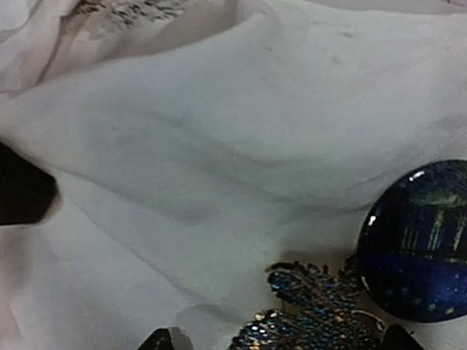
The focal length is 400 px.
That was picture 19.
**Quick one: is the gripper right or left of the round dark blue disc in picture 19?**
left

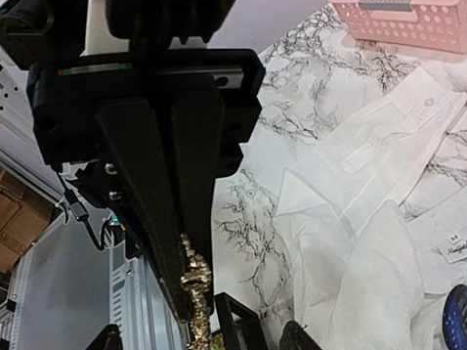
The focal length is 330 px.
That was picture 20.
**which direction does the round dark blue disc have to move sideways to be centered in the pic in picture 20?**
left

